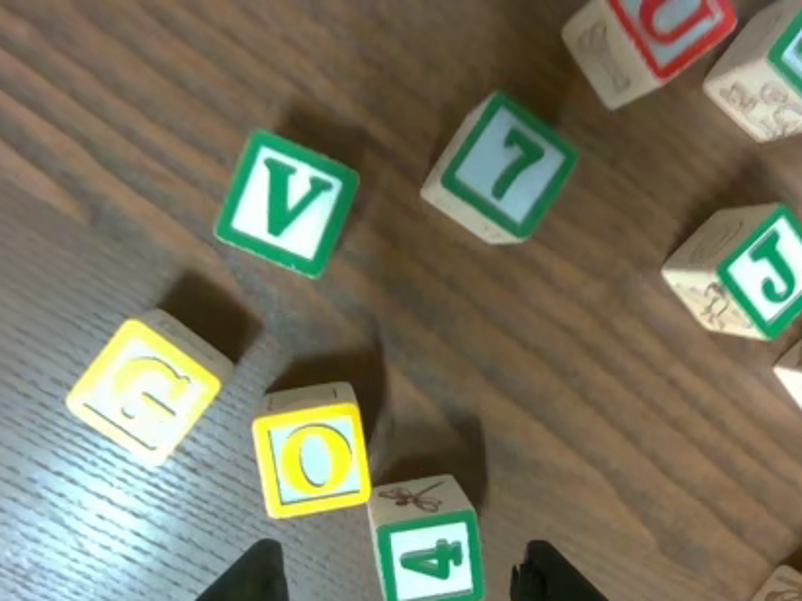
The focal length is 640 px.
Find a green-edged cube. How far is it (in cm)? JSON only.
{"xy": [294, 186], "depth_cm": 16.5}
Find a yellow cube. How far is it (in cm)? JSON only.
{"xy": [145, 390], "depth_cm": 16.8}
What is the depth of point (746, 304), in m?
0.188
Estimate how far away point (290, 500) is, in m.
0.177
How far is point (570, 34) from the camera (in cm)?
19.4
